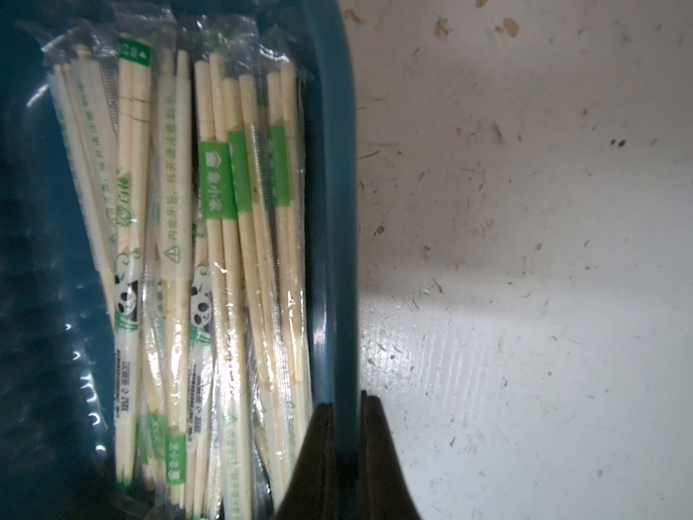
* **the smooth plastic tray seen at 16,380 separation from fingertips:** 0.156 meters
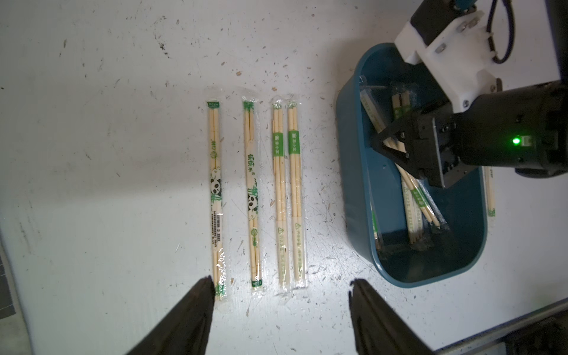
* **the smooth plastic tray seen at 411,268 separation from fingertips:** 0.208 meters
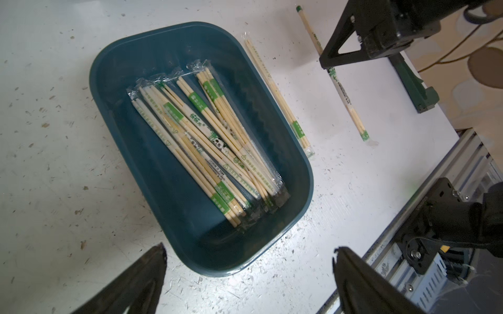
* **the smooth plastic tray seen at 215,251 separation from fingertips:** 0.127 meters
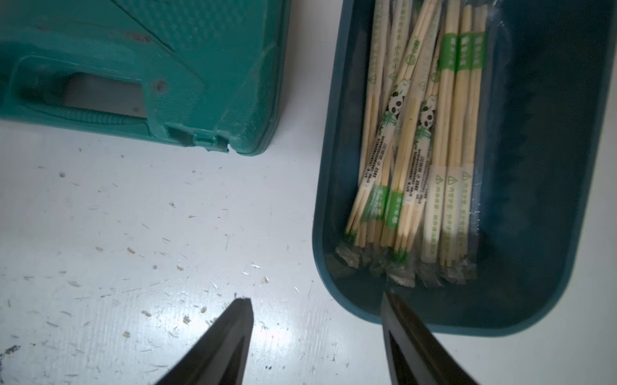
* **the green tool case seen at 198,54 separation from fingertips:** 0.147 meters
